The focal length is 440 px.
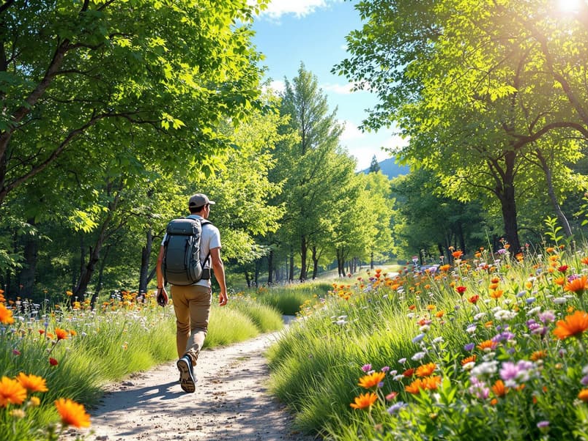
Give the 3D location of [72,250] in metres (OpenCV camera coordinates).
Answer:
(-11.79, 1.62, 23.86)

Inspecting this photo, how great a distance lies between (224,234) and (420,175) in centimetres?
2113

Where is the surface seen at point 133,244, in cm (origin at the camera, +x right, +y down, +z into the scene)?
(-723, 108, 2007)

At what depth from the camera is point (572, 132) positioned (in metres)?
14.5

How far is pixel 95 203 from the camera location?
8860mm

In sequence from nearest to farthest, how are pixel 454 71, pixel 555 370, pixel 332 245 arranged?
pixel 555 370 → pixel 454 71 → pixel 332 245

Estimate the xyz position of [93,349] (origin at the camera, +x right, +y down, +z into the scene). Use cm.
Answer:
(-253, 162, 563)

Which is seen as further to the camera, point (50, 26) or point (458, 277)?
point (50, 26)

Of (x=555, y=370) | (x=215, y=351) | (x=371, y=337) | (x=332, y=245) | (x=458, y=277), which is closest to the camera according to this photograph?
(x=555, y=370)

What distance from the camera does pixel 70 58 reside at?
7.92 meters

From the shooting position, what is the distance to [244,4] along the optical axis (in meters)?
7.80

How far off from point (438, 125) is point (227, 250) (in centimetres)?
848

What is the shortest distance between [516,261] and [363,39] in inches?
320

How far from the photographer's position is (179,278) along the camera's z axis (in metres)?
5.18

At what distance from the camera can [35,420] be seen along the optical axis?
3280 millimetres

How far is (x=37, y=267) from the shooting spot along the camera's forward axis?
24.4 m

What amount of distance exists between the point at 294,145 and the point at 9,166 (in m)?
18.8

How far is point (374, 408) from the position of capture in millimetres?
3058

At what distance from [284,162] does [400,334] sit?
20991 mm

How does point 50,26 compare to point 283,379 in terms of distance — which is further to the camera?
point 50,26

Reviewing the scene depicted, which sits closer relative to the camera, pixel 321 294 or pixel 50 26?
pixel 50 26

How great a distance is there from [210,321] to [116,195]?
16.4 ft

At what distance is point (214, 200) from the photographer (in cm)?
1623
